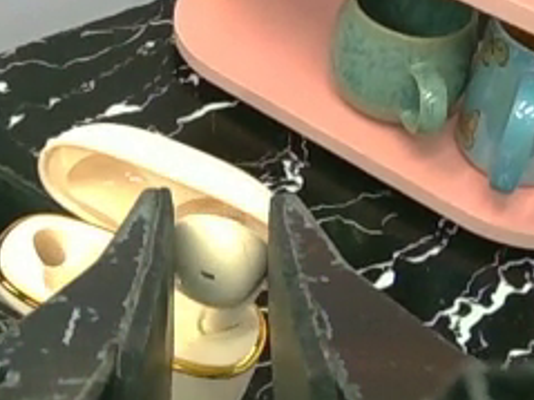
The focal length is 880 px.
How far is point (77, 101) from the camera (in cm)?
69.1
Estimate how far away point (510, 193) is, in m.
0.60
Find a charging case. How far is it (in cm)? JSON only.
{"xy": [97, 166], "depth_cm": 16.9}
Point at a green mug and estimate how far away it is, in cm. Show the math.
Position in the image: (374, 52)
Edges: (336, 26), (465, 78)
Size in pixels = √((465 − 336)² + (78 − 26)²) = 139 px
Actual size ≈ 9.6 cm
Depth = focal length × actual size ÷ size in pixels = 880 × 9.6 ÷ 139 = 60.8 cm
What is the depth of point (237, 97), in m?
0.70
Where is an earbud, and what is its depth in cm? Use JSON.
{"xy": [220, 260], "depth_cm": 14.8}
